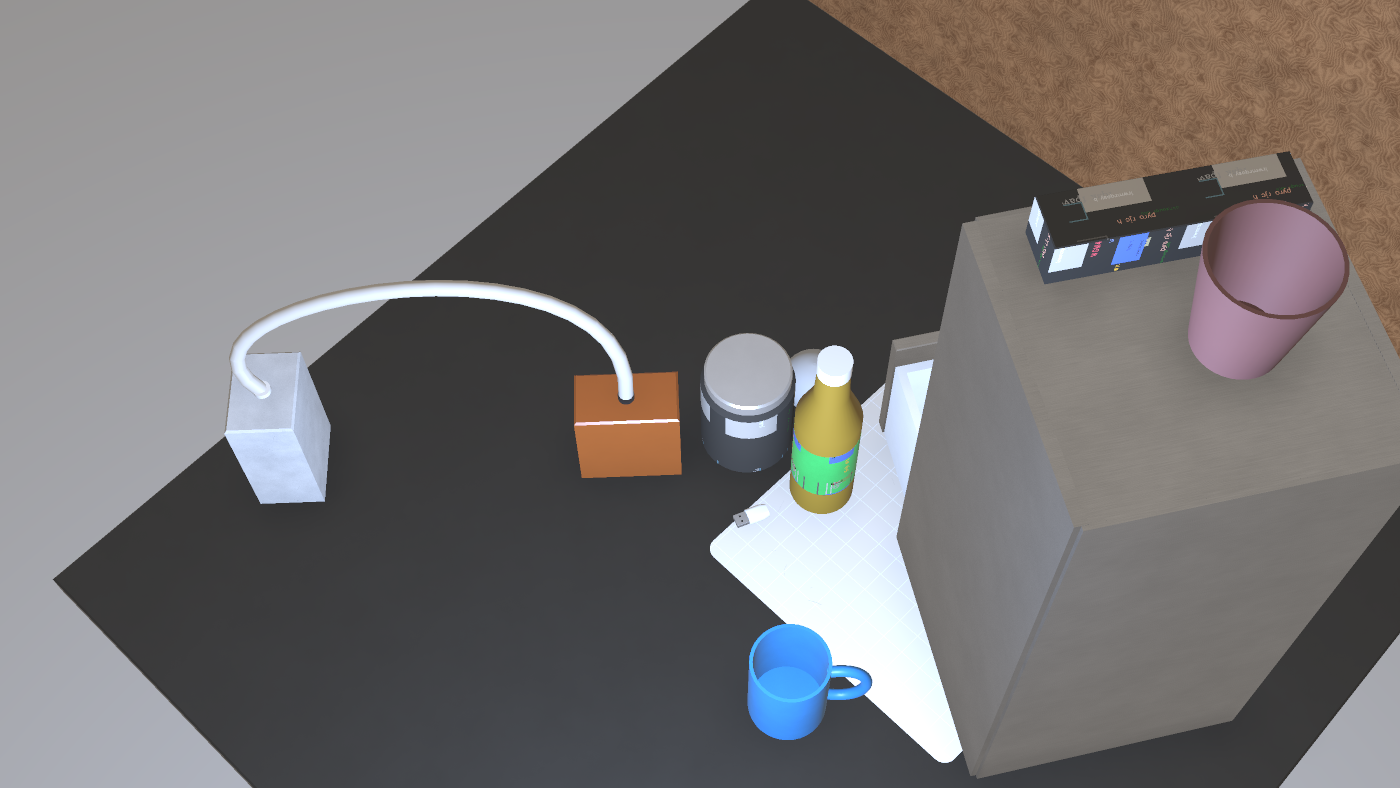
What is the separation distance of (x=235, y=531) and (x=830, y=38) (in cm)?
83.0

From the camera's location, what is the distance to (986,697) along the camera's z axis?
1390 millimetres

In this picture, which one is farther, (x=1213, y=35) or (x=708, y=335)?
(x=708, y=335)

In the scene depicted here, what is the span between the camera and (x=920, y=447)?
1.446 meters

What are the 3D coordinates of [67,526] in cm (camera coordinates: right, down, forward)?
(-93.7, 19.6, 258.1)

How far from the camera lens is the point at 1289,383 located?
1119 mm

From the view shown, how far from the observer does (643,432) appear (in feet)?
5.178

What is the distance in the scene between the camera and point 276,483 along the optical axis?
63.28 inches

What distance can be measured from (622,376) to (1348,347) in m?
0.641

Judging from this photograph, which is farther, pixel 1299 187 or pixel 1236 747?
pixel 1236 747

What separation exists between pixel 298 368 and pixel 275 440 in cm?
6.8

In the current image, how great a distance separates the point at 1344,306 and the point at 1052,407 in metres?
0.213

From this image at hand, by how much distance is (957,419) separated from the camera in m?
1.304

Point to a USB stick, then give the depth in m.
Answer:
(751, 515), 1.623 m

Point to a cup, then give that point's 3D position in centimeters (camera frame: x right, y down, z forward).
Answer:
(1266, 277), at (36.5, -7.5, 112.2)

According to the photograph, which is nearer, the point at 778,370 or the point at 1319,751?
the point at 778,370

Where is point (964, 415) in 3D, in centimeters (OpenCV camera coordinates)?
(19.4, 1.6, 128.1)

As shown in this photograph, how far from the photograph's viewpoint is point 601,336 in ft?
4.951

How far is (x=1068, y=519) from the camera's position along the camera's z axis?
107.7cm
